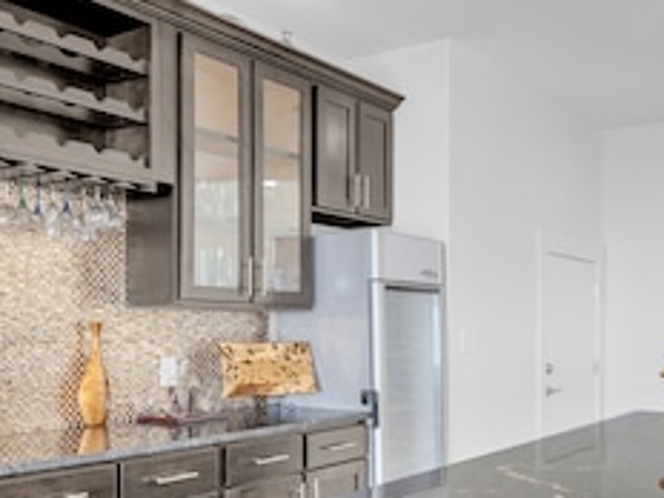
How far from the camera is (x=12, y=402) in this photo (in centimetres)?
311

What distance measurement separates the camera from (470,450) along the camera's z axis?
165 inches

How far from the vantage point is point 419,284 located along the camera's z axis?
12.7ft

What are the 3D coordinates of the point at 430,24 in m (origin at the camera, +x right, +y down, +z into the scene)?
(0.50, -1.07, 4.14)

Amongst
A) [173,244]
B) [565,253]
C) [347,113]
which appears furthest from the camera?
[565,253]

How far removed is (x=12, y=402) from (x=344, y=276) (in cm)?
142

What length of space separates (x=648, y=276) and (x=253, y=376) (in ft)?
10.9

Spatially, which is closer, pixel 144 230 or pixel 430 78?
pixel 144 230

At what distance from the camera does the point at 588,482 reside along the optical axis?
1270 millimetres

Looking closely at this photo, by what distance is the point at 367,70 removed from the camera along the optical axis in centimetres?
468

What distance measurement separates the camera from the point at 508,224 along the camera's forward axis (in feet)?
15.5

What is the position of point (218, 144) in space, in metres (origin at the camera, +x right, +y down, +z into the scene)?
(-0.43, -0.40, 3.54)

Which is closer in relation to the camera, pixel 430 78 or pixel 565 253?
pixel 430 78

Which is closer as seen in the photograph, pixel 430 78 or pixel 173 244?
pixel 173 244

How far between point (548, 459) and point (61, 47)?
233 centimetres

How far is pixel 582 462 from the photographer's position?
1480 mm

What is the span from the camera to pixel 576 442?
5.82 feet

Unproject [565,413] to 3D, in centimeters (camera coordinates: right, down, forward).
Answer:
(154, 108, 521)

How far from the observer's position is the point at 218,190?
3527 mm

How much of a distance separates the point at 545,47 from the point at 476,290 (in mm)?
1312

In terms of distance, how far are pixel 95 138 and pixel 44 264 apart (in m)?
0.51

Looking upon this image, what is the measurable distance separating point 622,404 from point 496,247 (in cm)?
199

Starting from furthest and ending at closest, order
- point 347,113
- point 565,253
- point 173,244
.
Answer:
point 565,253
point 347,113
point 173,244
